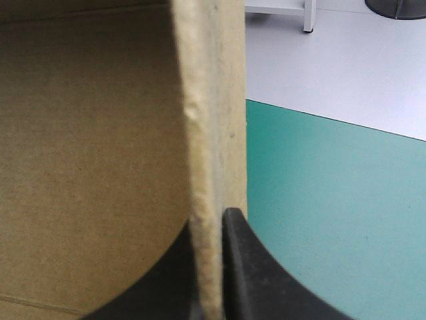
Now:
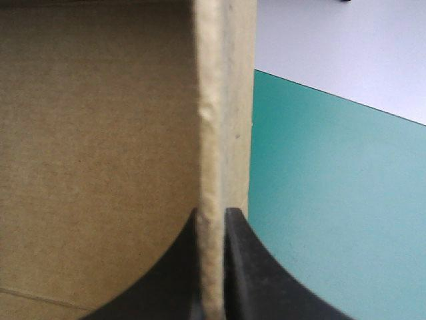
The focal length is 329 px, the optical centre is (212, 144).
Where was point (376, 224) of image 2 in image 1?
[305, 196]
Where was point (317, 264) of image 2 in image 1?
[263, 229]
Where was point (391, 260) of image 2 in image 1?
[316, 219]
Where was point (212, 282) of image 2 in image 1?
moved
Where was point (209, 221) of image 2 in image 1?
moved
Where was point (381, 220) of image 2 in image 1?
[309, 192]
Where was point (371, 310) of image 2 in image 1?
[302, 256]
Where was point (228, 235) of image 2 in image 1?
on the gripper
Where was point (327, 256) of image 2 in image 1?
[271, 223]
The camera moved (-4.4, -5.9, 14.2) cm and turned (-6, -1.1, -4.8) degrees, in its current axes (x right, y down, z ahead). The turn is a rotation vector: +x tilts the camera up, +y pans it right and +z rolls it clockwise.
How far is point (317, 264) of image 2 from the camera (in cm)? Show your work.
Match in image 1: (263, 229)
Lens distortion: small
Corrected for the turn = (263, 229) rotated by (6, 1.1, 4.8) degrees = (263, 197)
Shift in y = 197 − 264 = -67 px
Pixels from centre = 197 − 144 = 53 px
Depth = (focal length × move down − pixels from centre × move ahead) ÷ shift = (329 × (-5.9) − 53 × 14.2) ÷ (-67) = (-1941.1 − 752.6) ÷ (-67) = -2693.7 ÷ (-67) = 40.2 cm
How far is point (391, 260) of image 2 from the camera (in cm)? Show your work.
Match in image 1: (316, 219)
Lens distortion: small
Corrected for the turn = (316, 219) rotated by (6, 1.1, 4.8) degrees = (316, 192)
Shift in x = 316 − 391 = -75 px
Pixels from centre = 316 − 212 = 104 px
Depth = (focal length × move right − pixels from centre × move ahead) ÷ shift = (329 × (-4.4) − 104 × 14.2) ÷ (-75) = (-1447.6 − 1476.8) ÷ (-75) = -2924.4 ÷ (-75) = 39.0 cm
